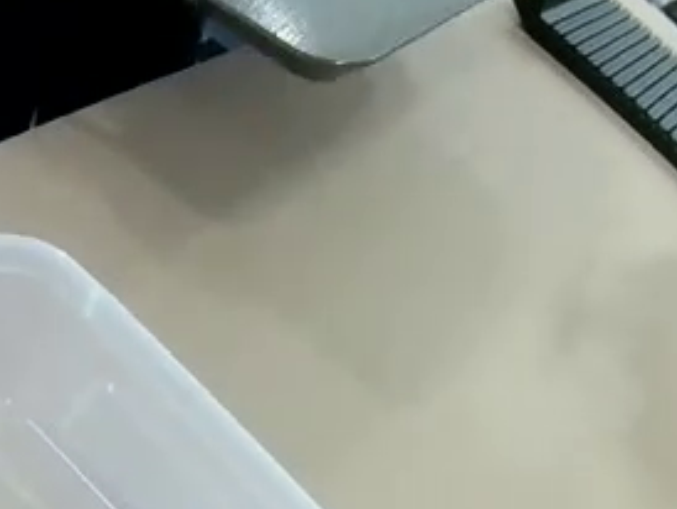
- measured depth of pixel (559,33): 869 mm
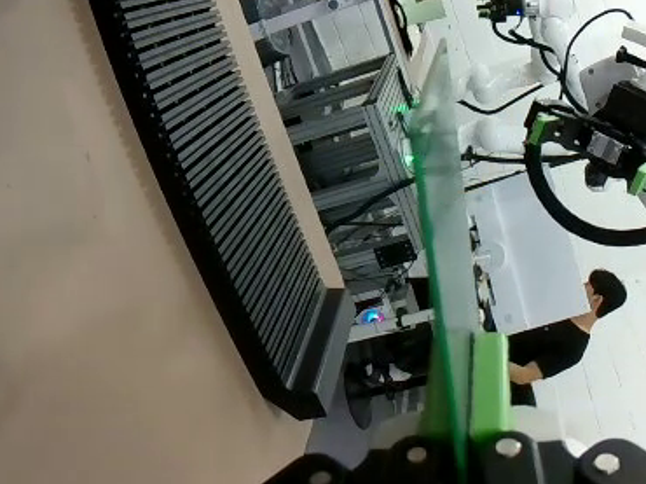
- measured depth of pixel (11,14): 335 mm
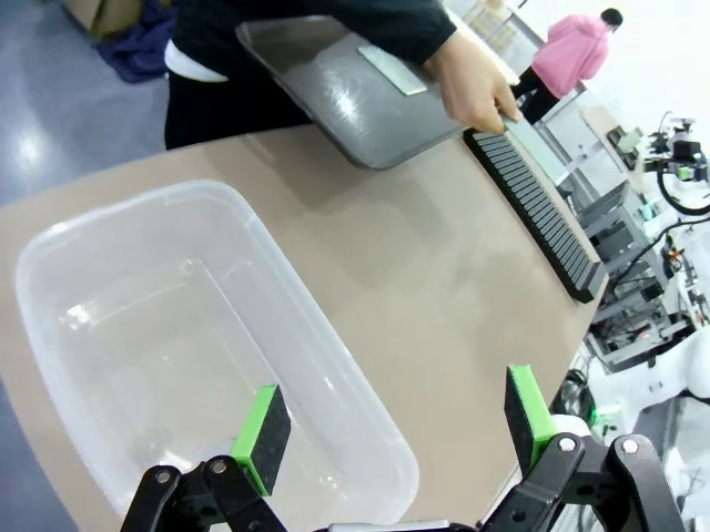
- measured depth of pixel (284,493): 338 mm
